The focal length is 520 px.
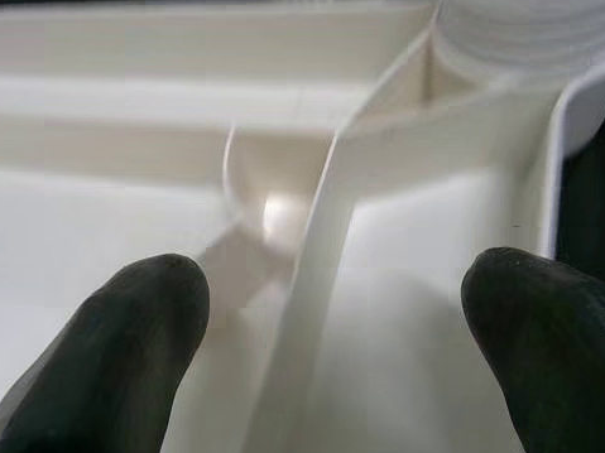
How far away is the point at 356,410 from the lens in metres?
0.123

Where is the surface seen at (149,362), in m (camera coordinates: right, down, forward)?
(-0.021, 0.019, 0.070)

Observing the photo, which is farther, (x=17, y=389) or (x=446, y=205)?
(x=446, y=205)

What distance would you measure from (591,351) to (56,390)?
6.4 centimetres

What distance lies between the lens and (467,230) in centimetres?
14.8

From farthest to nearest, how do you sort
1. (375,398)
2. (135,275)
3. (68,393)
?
(375,398), (135,275), (68,393)

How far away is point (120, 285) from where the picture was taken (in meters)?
0.079

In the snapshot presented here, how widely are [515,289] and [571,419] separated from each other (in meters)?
0.023

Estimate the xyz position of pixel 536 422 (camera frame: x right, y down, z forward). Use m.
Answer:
(0.035, 0.029, 0.076)

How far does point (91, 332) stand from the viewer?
0.065 meters

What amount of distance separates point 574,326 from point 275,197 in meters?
0.109

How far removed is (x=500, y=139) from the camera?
14.8 cm

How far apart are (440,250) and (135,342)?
0.099 metres

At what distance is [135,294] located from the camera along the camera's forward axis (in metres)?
0.076

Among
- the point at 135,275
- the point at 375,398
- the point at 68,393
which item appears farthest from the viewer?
the point at 375,398

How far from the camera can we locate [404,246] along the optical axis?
150 millimetres

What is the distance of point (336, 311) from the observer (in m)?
0.145

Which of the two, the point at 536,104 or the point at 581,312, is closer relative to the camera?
the point at 581,312

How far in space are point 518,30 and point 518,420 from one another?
0.091m

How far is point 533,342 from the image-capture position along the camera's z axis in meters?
0.077

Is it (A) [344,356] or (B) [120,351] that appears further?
(A) [344,356]

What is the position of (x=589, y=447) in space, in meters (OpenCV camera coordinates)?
(0.036, 0.028, 0.063)

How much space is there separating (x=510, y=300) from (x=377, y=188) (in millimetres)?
78
